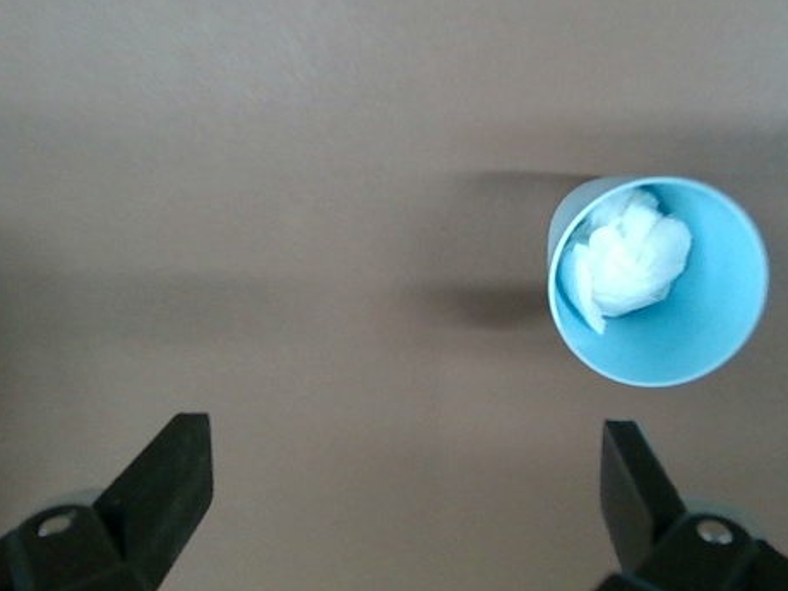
Hey, how wide's the cup located at (674,341)?
[1] 2.3 cm
[2] 4.4 cm
[3] 1.2 cm
[4] 8.4 cm
[4] 8.4 cm
Report the depth value at the cup located at (674,341).
[1] 52.6 cm
[2] 26.5 cm
[2] 26.5 cm
